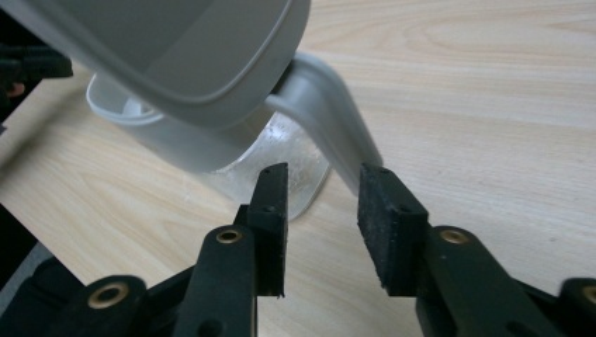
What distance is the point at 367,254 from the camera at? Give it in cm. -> about 15.5 cm
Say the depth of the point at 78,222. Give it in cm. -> about 26.9 cm
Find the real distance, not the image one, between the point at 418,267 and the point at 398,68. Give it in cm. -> about 16.6 cm
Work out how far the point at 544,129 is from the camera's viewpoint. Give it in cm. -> about 15.0 cm
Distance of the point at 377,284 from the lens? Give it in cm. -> about 14.7 cm
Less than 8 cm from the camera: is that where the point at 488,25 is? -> no
